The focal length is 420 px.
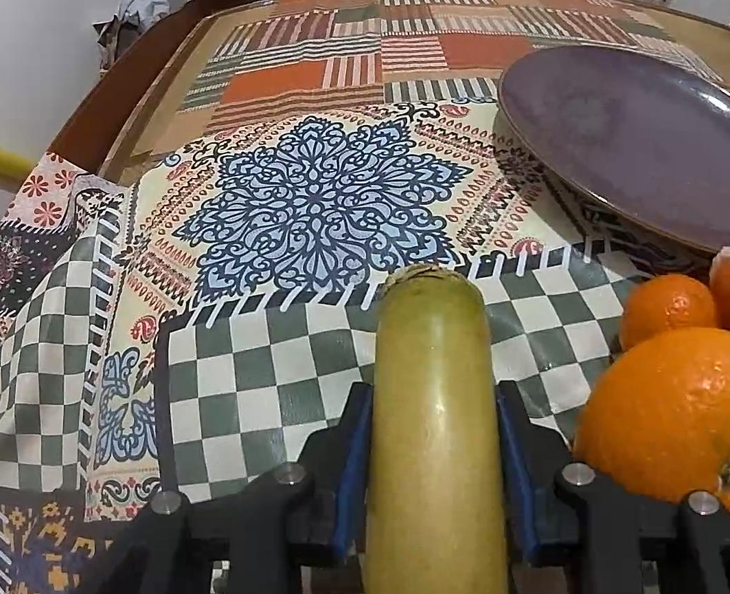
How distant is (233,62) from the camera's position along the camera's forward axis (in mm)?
726

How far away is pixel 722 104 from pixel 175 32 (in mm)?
1065

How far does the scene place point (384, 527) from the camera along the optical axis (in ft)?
0.272

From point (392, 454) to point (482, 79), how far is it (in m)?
0.647

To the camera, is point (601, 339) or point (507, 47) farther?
point (507, 47)

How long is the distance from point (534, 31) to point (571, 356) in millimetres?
858

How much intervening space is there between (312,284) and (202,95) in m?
0.670

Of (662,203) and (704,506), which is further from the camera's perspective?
(662,203)

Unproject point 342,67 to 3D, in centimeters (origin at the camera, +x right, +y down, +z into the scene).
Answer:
(-5.2, -38.9, 64.7)

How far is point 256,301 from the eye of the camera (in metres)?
0.155

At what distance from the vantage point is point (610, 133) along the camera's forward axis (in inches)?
7.38

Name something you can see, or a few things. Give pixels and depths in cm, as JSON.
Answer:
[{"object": "tablecloth", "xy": [312, 202], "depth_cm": 19.3}, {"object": "yellow-green sugarcane segment", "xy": [435, 476], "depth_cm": 8.5}, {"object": "purple plate", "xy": [654, 146], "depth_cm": 18.1}, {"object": "small tangerine", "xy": [669, 308], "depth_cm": 10.3}, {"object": "big orange", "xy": [686, 421], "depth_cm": 6.6}]

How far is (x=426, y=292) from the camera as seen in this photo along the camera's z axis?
0.374 feet

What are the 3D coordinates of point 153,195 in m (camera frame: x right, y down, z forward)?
(-0.126, -0.057, 0.220)

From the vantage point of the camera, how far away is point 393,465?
0.295 feet

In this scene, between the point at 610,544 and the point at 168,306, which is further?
the point at 168,306

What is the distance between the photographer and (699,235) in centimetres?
13.1

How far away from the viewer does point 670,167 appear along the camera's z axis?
0.563ft
